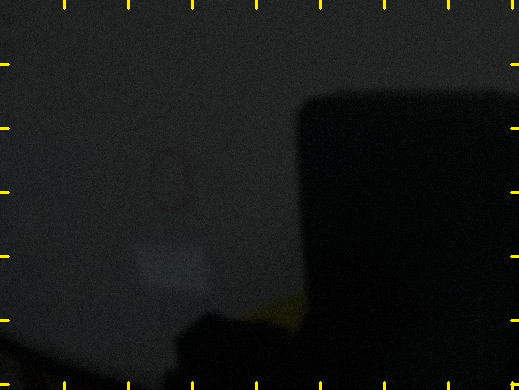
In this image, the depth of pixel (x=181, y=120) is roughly 9.8 in.
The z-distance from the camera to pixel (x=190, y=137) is 9.8 in.
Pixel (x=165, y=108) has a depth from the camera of 10.0 in.
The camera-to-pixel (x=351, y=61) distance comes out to 8.0 in.
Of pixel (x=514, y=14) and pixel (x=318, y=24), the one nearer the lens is pixel (x=514, y=14).
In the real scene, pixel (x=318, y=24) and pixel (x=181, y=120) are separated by 4.0 in, point to point.
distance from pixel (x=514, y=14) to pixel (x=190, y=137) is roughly 7.7 in
